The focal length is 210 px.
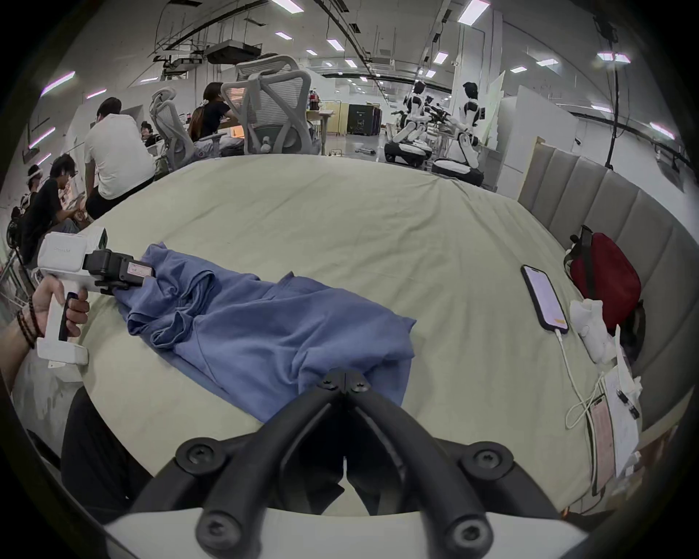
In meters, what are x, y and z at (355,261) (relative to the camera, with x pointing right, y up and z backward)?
(0.009, 0.028, -0.305)

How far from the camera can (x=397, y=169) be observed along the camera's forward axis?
31.48 inches

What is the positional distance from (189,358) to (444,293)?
0.314m

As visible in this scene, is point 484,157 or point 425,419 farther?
point 484,157

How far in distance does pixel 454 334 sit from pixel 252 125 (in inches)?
53.34

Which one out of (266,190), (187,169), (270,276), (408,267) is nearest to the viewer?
(270,276)

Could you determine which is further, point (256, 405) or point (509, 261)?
point (509, 261)

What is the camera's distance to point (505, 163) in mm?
1927

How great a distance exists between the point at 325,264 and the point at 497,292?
0.278 m

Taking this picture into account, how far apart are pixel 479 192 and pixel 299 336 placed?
0.915 meters

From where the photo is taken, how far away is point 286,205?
432mm

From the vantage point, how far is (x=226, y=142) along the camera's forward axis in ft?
4.186

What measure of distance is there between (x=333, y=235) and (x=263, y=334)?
0.743 ft

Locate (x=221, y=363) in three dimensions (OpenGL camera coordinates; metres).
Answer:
(-0.108, -0.070, -0.144)

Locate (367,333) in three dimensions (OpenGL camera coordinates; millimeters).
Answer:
(13, -41, -153)

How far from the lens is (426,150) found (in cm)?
307.7

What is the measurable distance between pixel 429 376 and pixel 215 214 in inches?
19.84

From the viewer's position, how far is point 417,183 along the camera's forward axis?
2.129 feet

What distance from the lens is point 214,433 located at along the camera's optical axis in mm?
120

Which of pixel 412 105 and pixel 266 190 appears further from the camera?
pixel 412 105

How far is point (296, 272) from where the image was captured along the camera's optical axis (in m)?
0.276

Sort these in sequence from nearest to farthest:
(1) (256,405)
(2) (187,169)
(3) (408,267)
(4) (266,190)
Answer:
1. (1) (256,405)
2. (3) (408,267)
3. (4) (266,190)
4. (2) (187,169)

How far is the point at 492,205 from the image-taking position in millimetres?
616
